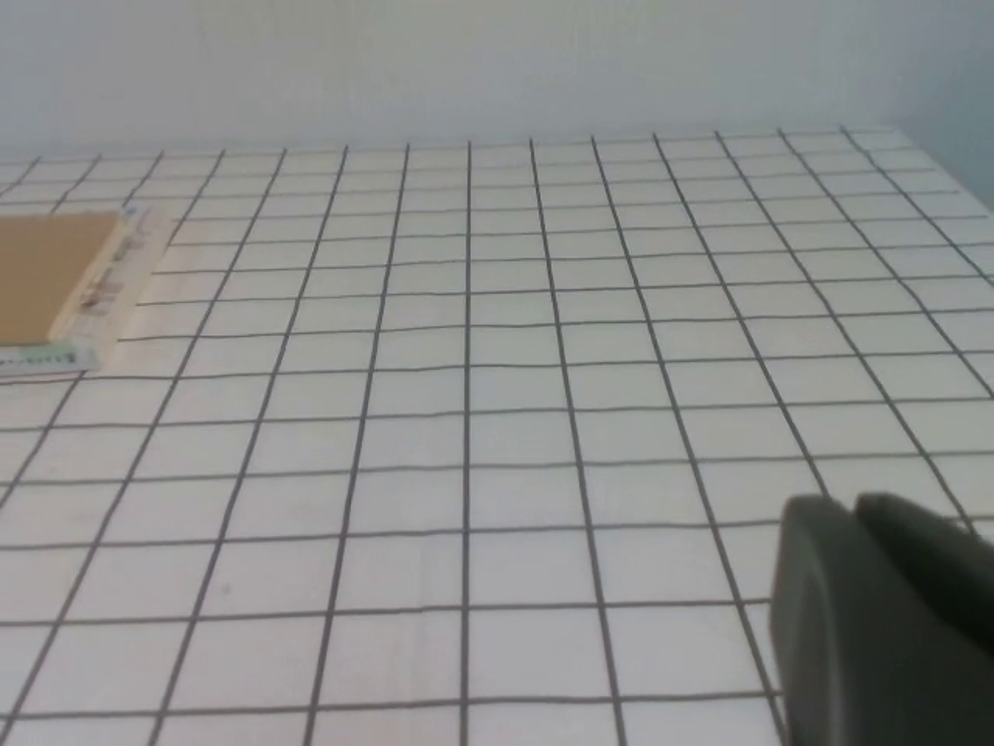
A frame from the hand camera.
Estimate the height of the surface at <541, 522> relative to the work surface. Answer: 0.0 centimeters
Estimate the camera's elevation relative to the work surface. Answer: 25.2 centimeters
